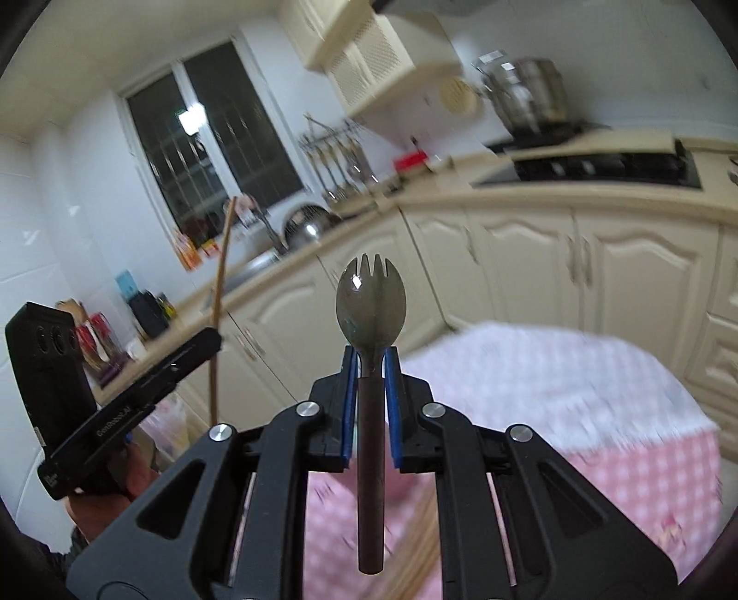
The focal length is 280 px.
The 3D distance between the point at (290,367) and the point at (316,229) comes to 62 cm.
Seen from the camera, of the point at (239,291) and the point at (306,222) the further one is the point at (306,222).
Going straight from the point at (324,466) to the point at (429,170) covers 175 cm.
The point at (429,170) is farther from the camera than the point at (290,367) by 44 cm.
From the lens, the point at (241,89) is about 134 cm away.
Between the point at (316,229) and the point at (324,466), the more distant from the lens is the point at (316,229).
